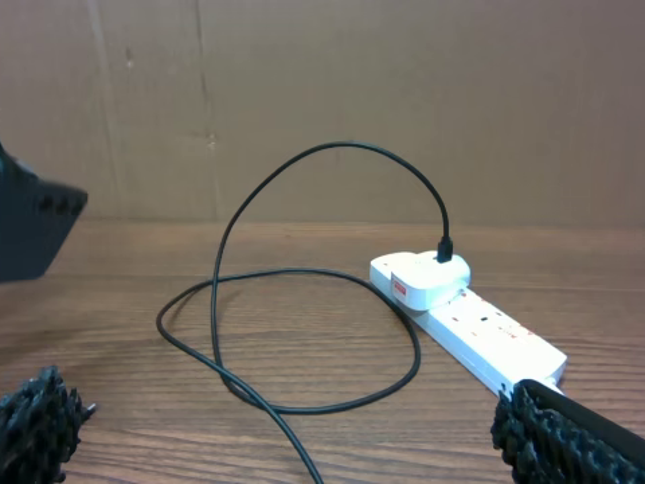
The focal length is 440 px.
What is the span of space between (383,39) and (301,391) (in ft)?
1.384

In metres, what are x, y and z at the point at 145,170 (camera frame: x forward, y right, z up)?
(0.616, -0.256, 0.104)

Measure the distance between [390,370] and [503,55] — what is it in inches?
16.07

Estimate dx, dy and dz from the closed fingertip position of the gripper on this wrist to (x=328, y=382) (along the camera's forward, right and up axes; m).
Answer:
(0.254, 0.010, -0.078)

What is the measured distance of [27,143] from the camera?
1.981 feet

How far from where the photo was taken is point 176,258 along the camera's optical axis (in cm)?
53.9

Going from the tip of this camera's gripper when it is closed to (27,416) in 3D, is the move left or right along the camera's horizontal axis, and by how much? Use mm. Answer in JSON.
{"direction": "left", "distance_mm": 46}

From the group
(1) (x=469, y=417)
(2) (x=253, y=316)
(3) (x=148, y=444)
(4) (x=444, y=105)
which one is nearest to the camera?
(3) (x=148, y=444)

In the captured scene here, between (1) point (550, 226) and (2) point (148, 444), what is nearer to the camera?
(2) point (148, 444)

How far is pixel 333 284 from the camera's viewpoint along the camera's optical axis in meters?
0.482

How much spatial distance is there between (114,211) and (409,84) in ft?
1.512

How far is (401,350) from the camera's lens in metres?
0.385

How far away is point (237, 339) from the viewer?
39.7 centimetres

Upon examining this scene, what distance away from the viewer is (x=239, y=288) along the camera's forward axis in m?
0.476

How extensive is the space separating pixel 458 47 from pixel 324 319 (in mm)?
368

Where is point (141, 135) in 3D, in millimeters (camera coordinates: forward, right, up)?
(594, -253, 149)

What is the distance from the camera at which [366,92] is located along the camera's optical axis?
561 millimetres

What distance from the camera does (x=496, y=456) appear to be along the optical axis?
0.291 m

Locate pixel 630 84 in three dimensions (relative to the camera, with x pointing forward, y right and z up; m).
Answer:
(0.546, 0.374, 0.192)

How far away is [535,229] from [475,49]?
255mm

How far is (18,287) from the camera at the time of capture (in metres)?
0.474

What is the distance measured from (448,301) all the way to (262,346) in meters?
0.172

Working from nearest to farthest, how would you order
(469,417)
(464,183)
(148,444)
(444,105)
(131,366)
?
1. (148,444)
2. (469,417)
3. (131,366)
4. (444,105)
5. (464,183)

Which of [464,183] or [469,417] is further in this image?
[464,183]

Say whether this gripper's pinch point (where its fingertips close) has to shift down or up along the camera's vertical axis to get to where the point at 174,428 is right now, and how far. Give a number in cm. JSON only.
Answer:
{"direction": "down", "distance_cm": 10.0}

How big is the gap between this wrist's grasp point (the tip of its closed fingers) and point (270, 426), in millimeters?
238

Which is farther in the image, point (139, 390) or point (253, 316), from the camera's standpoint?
point (253, 316)
